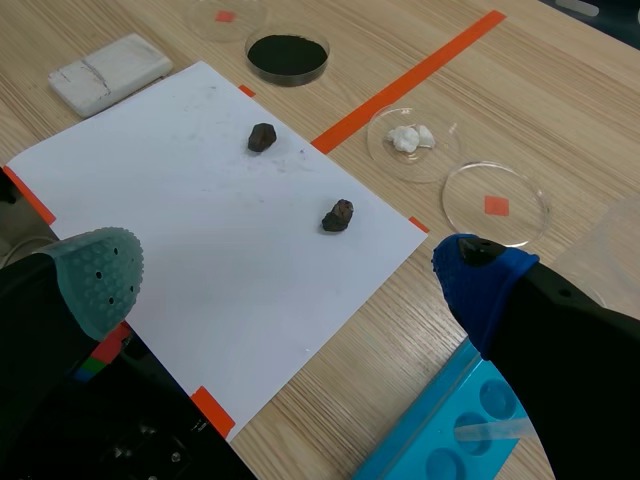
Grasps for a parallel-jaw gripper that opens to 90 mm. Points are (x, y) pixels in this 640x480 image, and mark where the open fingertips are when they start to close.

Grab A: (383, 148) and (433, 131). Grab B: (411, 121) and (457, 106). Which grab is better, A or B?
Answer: A

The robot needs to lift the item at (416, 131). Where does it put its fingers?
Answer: [[396, 123], [424, 160]]

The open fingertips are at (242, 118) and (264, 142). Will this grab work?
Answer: No

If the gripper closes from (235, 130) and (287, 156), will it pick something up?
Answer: Yes

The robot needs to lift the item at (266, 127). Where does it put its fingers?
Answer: [[243, 131], [282, 150]]

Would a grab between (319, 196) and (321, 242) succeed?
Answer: No

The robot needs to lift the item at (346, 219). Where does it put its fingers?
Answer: [[312, 215], [364, 223]]

